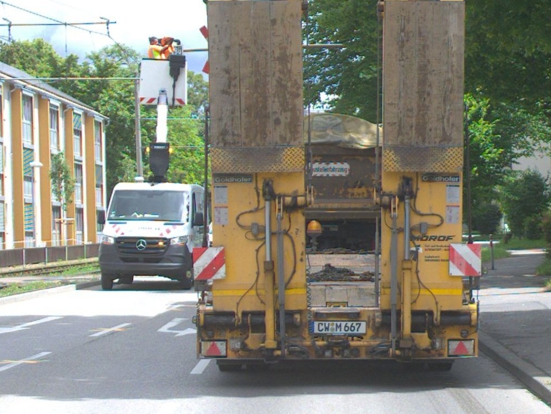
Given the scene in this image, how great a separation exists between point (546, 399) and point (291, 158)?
301cm

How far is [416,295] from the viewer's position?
53.5 ft

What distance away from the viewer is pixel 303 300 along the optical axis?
16.4m

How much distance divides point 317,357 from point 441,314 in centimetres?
115

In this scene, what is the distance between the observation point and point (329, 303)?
55.6 feet

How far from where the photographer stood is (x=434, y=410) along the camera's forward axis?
608 inches

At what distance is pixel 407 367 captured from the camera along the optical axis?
1650 centimetres

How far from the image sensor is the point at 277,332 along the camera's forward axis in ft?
53.2

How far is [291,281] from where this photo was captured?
16.4 m

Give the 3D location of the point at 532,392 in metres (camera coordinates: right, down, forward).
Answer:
(2.30, 1.64, 16.79)

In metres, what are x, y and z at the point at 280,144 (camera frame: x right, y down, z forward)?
(0.04, -0.53, 16.26)

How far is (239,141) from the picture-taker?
16256 millimetres

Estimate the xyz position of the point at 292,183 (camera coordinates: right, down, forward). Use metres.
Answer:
(0.15, -0.20, 16.38)

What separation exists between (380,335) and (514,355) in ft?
13.1

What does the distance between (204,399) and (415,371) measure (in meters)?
1.83

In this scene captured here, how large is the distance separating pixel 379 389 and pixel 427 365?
953 millimetres

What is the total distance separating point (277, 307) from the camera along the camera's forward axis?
16.4 metres

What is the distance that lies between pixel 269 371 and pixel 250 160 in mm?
2659
